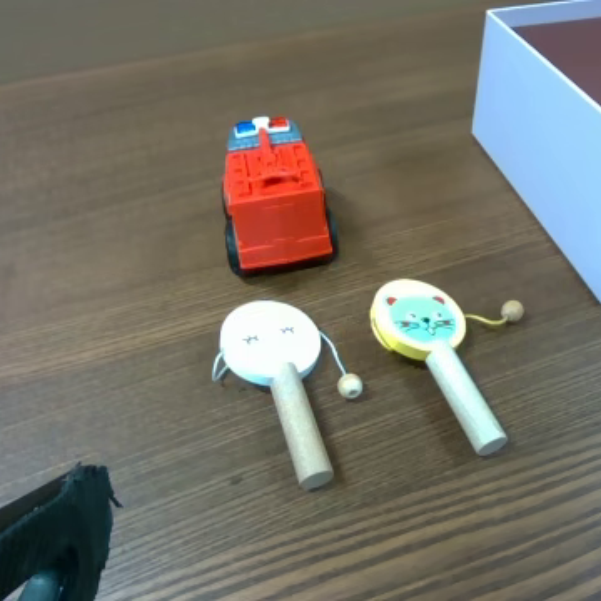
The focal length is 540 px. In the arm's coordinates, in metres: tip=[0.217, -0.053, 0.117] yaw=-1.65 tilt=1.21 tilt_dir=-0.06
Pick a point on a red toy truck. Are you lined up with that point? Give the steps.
Red toy truck: pixel (281, 224)
Where the gripper would land if lowered straight down: below the image
Error right in the image ~ -0.050 m
Error up in the image ~ 0.179 m
Image right, in the arm's axes = (cos(yaw), sin(yaw)) = (cos(-1.65), sin(-1.65)) = (-0.079, -0.997)
Image up, in the arm's axes = (-sin(yaw), cos(yaw)) = (0.997, -0.079)
Move = error right * image right + error up * image up = -0.050 * (-0.079, -0.997) + 0.179 * (0.997, -0.079) = (0.182, 0.036) m
New position = tip + move = (0.217, -0.053) + (0.182, 0.036) = (0.399, -0.017) m
Length of the move = sqrt(0.182**2 + 0.036**2) = 0.186 m
Lined up (within 0.02 m)? 0.186 >= 0.02, so no
